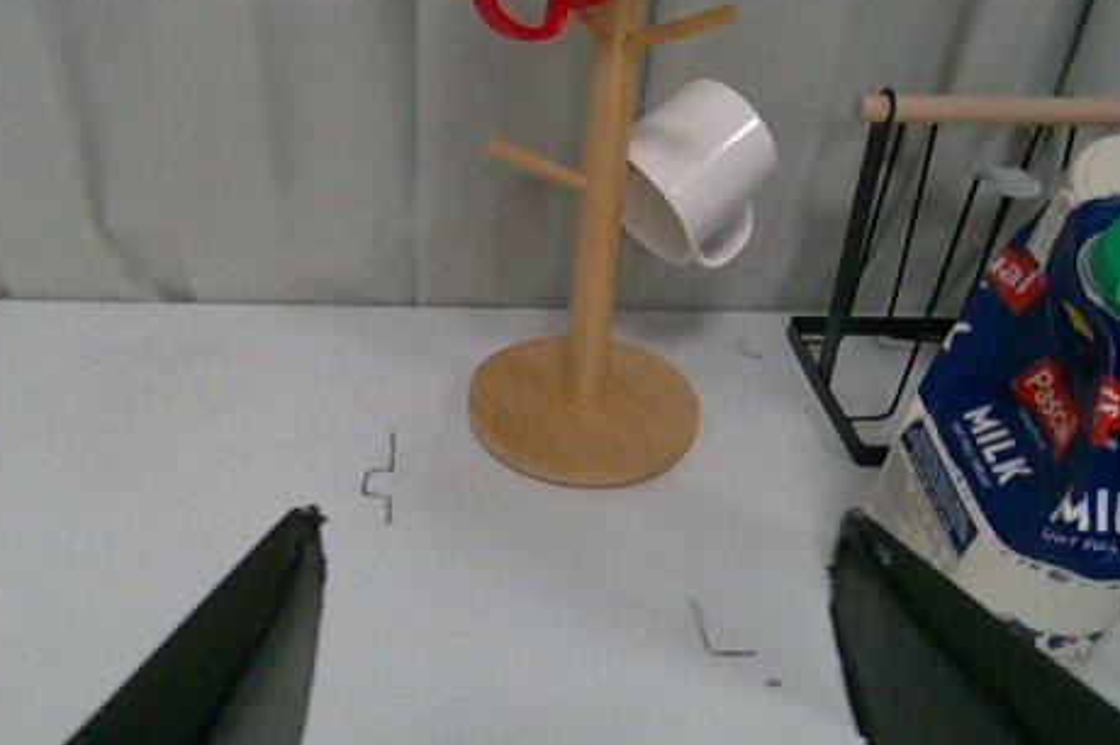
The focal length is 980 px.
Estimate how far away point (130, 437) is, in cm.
51.7
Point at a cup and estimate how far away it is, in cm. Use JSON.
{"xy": [700, 152], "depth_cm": 45.8}
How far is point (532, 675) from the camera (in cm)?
38.9
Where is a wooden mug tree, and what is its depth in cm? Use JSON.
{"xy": [580, 407], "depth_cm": 52.1}
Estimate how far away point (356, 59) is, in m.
0.516
